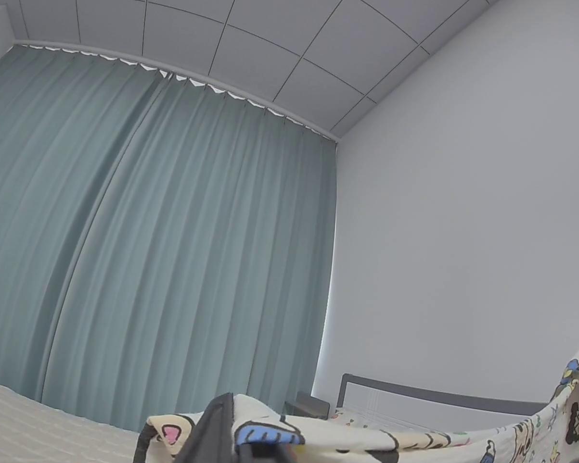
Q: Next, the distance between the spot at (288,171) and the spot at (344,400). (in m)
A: Approx. 1.686 metres.
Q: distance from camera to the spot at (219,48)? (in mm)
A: Approx. 1714 millimetres.
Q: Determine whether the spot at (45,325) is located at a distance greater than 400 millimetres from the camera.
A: Yes.
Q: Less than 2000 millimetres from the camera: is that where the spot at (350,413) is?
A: Yes.
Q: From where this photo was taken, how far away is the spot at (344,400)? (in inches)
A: Approx. 48.8 inches.
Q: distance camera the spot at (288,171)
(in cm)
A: Approx. 205.9 centimetres.
